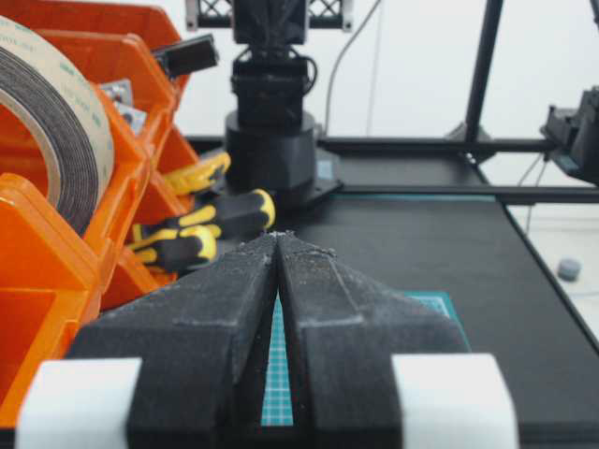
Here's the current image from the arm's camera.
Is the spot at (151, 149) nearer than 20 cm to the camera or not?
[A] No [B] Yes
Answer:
A
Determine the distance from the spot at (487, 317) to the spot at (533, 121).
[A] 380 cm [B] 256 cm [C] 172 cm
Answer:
C
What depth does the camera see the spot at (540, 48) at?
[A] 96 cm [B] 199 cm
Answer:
B
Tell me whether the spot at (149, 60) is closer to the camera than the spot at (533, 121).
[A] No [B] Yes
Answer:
B
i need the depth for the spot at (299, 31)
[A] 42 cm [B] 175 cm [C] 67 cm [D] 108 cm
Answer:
C
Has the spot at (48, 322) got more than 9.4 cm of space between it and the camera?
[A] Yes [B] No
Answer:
A
